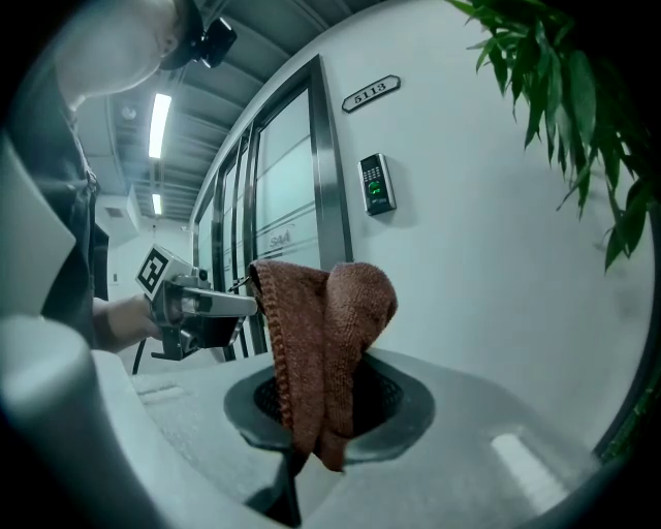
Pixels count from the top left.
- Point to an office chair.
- Can't see any office chair.
- Depth reading at the point at (x=418, y=352) in inches?
- Approx. 14.4 in.
